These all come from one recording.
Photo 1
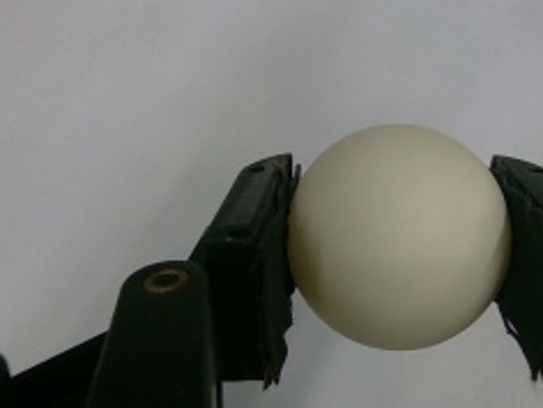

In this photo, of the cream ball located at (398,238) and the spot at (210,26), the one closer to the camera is the cream ball located at (398,238).
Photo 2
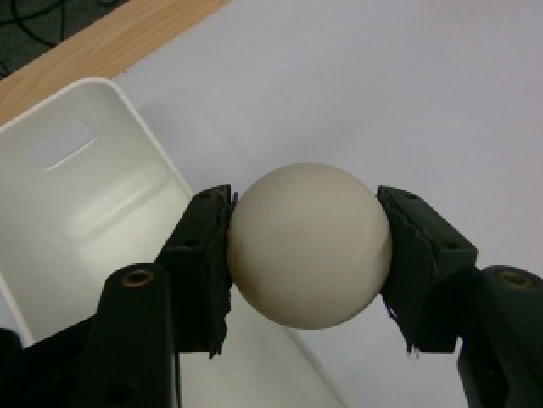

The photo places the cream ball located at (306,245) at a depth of 8.2 cm.
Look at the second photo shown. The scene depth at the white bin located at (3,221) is 20.6 cm.
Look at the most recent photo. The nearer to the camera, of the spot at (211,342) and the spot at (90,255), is the spot at (211,342).
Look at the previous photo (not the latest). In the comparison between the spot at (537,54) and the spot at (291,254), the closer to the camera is the spot at (291,254).
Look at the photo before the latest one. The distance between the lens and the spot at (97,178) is 24.7 cm.
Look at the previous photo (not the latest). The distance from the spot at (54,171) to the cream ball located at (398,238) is 21.3 cm.
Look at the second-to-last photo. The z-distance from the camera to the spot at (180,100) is 25.0 cm.
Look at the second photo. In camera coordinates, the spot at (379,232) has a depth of 8.7 cm.
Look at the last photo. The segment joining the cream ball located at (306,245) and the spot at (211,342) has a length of 3.0 cm.
